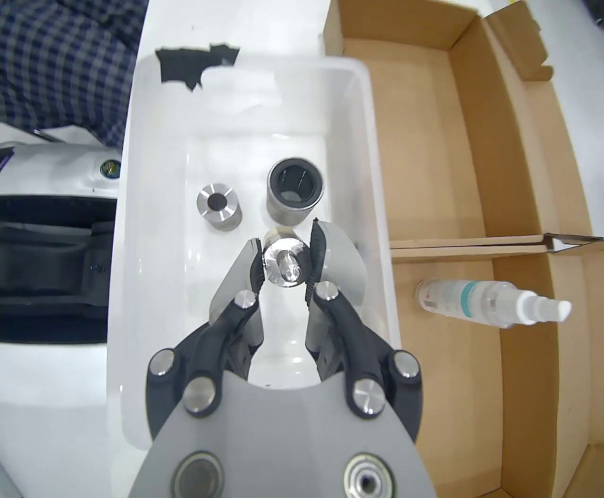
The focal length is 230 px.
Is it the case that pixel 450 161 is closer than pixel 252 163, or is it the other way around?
pixel 252 163

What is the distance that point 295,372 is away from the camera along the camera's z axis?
0.791 feet

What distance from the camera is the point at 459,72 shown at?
0.31m

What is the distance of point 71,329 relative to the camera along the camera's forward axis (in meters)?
0.47

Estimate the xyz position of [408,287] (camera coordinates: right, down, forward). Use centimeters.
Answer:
(13.5, 5.8, 26.6)

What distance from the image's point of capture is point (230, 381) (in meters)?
0.06

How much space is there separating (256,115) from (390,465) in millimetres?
278

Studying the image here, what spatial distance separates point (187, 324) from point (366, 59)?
16.16 inches

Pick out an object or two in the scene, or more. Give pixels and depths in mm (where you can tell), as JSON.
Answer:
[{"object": "spray bottle", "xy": [476, 302], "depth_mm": 185}, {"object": "cardboard box", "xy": [533, 377]}, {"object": "slotted metal collar", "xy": [218, 204], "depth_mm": 210}, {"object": "clear bin", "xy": [373, 141]}, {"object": "dark sleeve", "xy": [296, 190], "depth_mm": 233}]

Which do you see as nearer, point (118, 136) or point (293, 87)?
point (293, 87)

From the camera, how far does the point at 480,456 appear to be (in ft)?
0.81

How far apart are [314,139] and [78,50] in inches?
16.21

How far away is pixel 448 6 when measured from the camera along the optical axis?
258 mm

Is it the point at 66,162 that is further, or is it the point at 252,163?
the point at 66,162

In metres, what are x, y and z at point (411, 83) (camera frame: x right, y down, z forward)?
(0.165, -0.222, 0.306)

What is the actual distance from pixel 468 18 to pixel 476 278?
0.35 m

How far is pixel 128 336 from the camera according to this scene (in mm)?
153

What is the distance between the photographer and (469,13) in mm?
264
